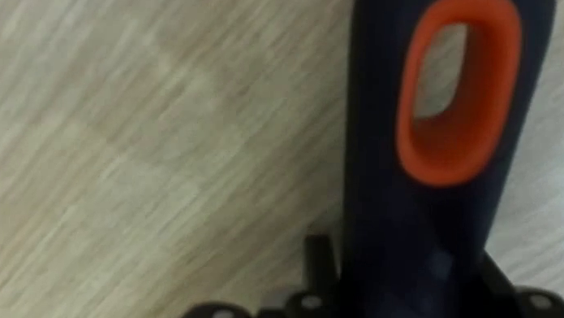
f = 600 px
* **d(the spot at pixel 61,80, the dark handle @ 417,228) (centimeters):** 9.4
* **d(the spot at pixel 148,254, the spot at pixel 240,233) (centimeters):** 2.9
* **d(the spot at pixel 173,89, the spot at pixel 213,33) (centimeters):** 1.8
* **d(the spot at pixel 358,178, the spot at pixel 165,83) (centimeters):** 5.5
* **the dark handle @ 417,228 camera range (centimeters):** 13.3
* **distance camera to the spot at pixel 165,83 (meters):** 0.152
